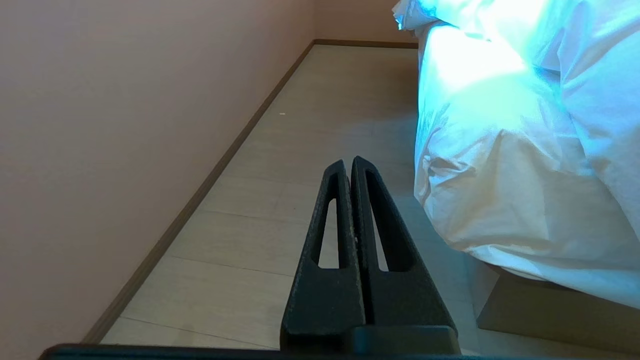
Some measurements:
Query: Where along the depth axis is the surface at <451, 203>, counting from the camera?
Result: 0.521 m from the camera.
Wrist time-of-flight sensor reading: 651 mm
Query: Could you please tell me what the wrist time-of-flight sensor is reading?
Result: The wrist time-of-flight sensor is reading 651 mm.
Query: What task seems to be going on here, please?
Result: The gripper seems to be moving beside a bed with nothing in its grasp, though the exact task isn't clear.
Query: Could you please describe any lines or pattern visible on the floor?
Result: Pale planks with thin seams
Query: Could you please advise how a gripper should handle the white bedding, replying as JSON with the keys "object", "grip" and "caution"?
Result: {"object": "white bedding", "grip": "pinch a loose fold gently", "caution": "pull slowly to avoid snagging or tearing the fabric"}
